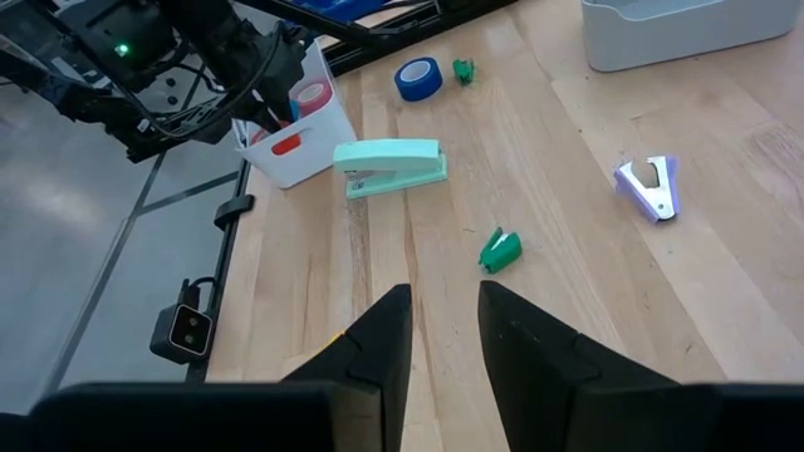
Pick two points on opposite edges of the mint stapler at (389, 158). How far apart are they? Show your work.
True size ≈ 5.6 cm
Endpoints: (386, 140), (395, 189)
Size in pixels = sqrt((395 - 386)^2 + (189 - 140)^2) = 50 px
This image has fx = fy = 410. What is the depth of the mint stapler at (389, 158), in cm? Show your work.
Depth = focal length * true size / size in pixels = 410 * 5.6 / 50 = 45.9 cm
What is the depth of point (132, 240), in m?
2.26
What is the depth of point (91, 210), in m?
2.68
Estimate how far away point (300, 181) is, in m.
0.53
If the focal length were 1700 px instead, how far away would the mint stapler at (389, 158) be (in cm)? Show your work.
Depth = focal length * true size / size in pixels = 1700 * 5.6 / 50 = 190.4 cm
